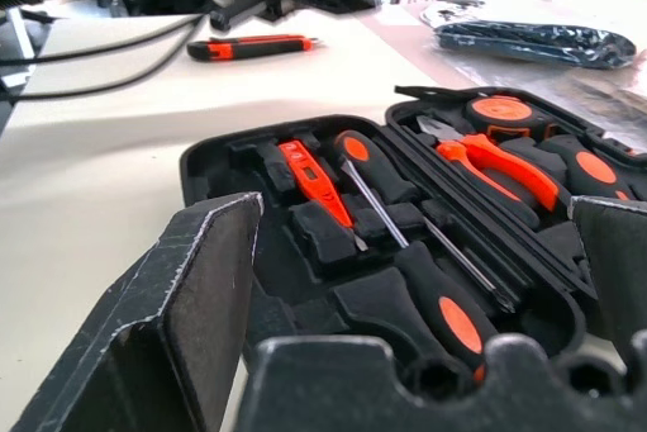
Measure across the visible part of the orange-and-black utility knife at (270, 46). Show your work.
True size: about 15.5 cm
Edge pixels: (187, 51), (318, 44)
Size in the image = sqrt((318 - 187)^2 + (51 - 44)^2) = 131 px
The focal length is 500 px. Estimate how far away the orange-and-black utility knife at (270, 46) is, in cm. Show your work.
Distance = focal length * true size / size in the image = 500 * 15.5 / 131 = 59.2 cm
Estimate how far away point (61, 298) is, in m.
0.254
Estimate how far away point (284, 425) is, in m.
0.044
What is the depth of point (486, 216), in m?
0.284
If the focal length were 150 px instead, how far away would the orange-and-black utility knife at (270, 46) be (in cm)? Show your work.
Distance = focal length * true size / size in the image = 150 * 15.5 / 131 = 17.7 cm
